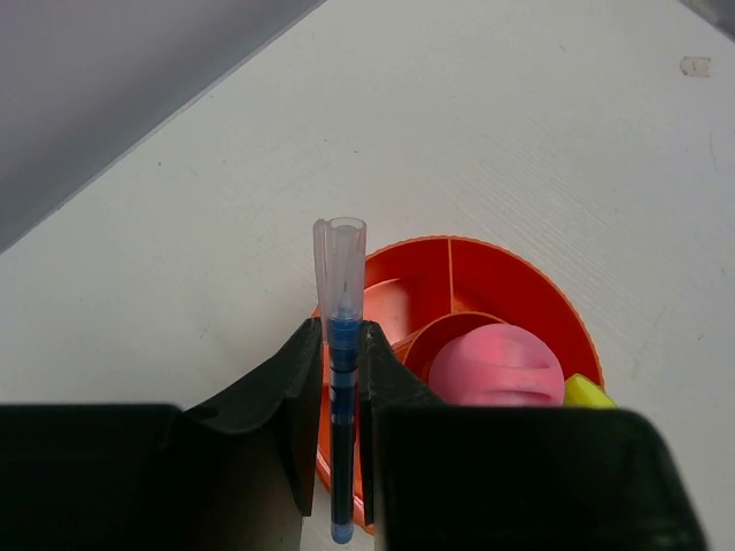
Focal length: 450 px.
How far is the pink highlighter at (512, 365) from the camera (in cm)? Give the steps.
True size ≈ 4.4 cm
Edge pixels: (431, 365), (559, 365)
Size in pixels = 559 - 431 = 128 px
Distance = focal length × true size / size in pixels = 450 × 4.4 / 128 = 15.5 cm
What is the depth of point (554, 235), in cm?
33.8
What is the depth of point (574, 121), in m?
0.367
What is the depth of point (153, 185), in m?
0.321
